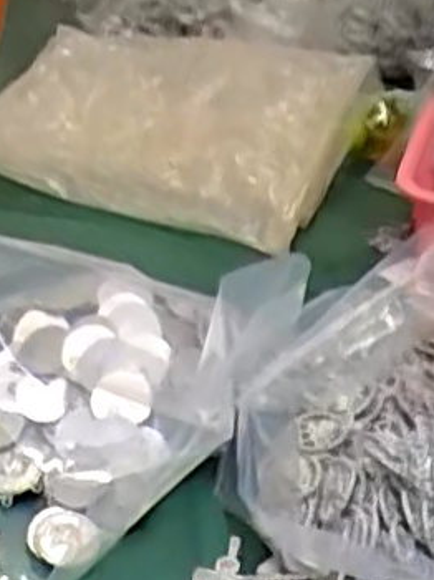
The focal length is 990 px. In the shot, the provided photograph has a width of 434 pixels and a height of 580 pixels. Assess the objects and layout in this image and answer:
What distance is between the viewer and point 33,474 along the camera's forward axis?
574 millimetres

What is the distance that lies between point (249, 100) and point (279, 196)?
5.01 inches

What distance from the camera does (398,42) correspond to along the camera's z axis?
1.146 metres

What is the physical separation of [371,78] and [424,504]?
539mm

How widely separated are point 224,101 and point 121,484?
1.651ft

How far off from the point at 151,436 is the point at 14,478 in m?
0.087

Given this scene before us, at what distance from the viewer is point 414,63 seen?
3.618 ft

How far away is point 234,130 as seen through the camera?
3.078ft

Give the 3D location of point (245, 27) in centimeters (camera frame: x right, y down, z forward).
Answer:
(2.9, -28.0, 114.2)

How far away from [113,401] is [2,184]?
382 mm

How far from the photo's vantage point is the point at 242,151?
0.921 meters

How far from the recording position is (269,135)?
930 millimetres

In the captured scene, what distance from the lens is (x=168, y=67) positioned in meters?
1.018

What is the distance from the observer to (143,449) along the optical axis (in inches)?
22.42

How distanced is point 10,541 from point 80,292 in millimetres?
177

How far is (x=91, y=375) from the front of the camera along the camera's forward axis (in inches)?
23.86

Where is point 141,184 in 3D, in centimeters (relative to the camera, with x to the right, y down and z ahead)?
(-7.0, -9.4, 92.8)

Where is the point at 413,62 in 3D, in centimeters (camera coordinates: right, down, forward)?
(20.4, -23.3, 111.0)
